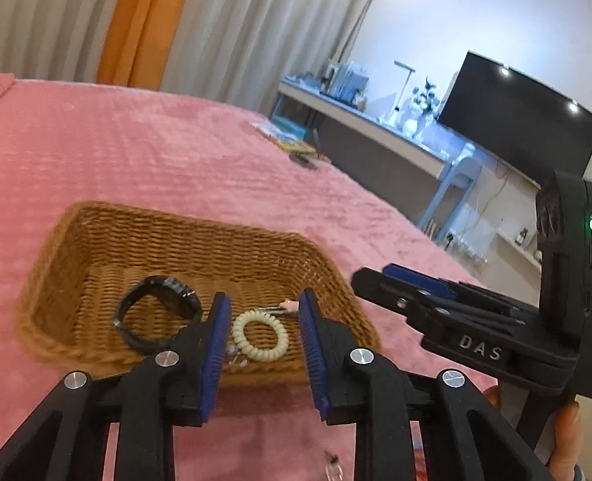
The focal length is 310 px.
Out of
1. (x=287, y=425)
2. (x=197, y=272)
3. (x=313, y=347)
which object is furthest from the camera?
(x=197, y=272)

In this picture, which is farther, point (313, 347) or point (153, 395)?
point (313, 347)

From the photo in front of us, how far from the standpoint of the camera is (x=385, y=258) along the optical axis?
0.564 meters

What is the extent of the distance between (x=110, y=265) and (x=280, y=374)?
0.208m

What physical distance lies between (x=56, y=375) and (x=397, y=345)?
14.49 inches

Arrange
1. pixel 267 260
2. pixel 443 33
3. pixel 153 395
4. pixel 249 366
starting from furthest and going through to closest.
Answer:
pixel 443 33 > pixel 267 260 > pixel 249 366 > pixel 153 395

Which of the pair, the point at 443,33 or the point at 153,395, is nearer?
the point at 153,395

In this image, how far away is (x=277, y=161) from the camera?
821 millimetres

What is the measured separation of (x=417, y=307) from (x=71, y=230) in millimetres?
281

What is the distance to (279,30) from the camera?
5.827ft

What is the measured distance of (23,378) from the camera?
14.3 cm

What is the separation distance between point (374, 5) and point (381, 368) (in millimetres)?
2790

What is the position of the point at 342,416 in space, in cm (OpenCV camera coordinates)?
(1.3, 4.7, 7.2)

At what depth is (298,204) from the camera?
617 mm

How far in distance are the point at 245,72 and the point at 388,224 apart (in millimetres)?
1694

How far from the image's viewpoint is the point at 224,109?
1.206m

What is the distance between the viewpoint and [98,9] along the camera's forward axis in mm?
1047

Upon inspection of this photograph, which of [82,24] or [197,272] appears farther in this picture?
[82,24]

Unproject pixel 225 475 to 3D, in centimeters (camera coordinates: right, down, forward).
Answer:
(-4.4, 16.8, 16.6)

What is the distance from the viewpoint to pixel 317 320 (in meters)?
0.106

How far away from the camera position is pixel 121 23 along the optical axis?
3.907 ft

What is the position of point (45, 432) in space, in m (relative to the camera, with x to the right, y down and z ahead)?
(-0.059, 0.049, 0.044)

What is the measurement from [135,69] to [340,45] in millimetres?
1613
